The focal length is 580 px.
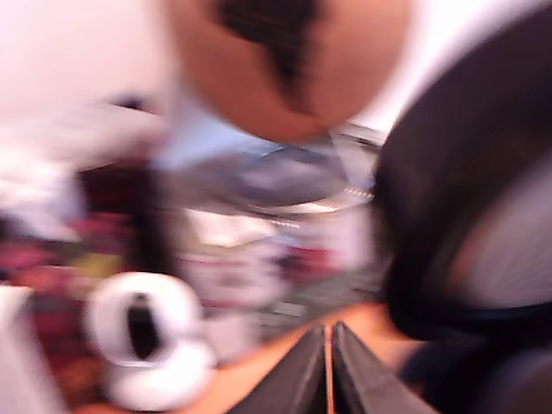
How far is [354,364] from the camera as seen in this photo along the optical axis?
107mm

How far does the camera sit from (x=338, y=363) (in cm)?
11.1

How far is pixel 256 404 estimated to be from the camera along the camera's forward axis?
0.094 m

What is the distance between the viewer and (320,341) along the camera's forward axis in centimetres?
12.0

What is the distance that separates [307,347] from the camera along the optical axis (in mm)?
116

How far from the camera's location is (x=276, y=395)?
0.096 metres

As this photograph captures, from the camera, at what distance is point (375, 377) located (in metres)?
0.101

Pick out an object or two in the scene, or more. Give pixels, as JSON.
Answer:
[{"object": "raised lid", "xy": [494, 129]}, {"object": "orange ball", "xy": [285, 13]}, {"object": "white ring", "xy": [151, 343]}]

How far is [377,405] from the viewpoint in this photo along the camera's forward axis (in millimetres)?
91
